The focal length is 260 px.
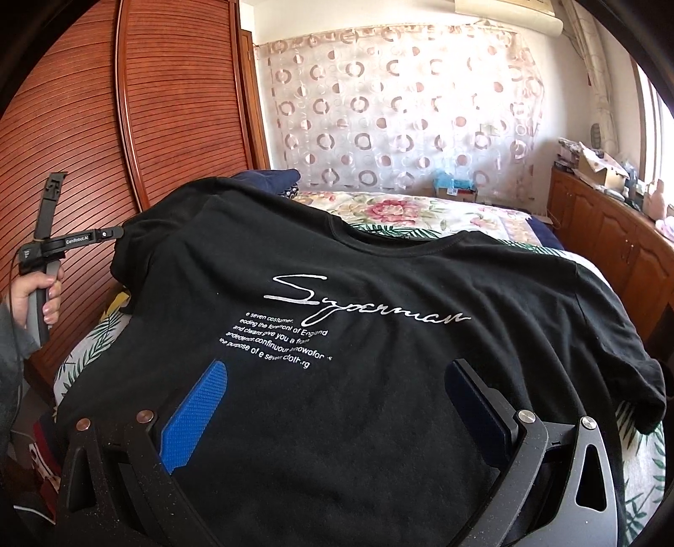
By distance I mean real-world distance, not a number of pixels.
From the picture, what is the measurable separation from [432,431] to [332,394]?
75 mm

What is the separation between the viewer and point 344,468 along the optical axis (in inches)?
5.06

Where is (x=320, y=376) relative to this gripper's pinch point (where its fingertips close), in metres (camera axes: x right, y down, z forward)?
(-0.014, 0.032, 0.059)

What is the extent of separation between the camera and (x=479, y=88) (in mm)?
1231

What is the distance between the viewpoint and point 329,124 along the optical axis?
179.6 cm

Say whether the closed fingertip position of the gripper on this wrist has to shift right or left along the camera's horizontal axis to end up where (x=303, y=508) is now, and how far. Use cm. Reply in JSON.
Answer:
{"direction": "left", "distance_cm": 2.0}

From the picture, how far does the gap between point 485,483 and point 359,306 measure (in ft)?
0.616

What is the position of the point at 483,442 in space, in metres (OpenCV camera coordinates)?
(0.053, 0.057, 0.071)

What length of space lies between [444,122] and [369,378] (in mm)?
1969

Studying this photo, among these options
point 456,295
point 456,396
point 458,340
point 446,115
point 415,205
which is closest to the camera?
point 456,396

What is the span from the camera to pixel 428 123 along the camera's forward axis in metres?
1.553

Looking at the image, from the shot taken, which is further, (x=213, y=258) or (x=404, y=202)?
(x=404, y=202)

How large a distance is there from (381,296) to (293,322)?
0.088m

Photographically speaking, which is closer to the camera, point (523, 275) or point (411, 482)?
point (411, 482)

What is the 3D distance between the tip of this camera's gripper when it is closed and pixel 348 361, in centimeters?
7.3

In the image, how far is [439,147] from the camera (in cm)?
163.3

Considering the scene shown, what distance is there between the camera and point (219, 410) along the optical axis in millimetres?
165

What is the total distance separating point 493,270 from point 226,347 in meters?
0.286

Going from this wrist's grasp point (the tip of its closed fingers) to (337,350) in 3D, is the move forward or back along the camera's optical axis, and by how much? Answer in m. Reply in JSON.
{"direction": "forward", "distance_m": 0.079}

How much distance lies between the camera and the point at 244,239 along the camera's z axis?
31.3 cm

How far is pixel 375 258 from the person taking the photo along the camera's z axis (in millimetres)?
310

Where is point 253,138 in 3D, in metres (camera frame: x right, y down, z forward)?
(-0.446, -0.785, 1.180)

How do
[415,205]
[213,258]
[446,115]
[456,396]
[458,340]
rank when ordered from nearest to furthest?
[456,396] < [458,340] < [213,258] < [415,205] < [446,115]

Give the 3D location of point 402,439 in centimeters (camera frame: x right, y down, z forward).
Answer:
(4.1, 9.7, 14.1)

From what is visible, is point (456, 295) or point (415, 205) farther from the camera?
point (415, 205)

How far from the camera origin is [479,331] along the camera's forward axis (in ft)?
0.625

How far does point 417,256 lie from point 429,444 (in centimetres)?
21.8
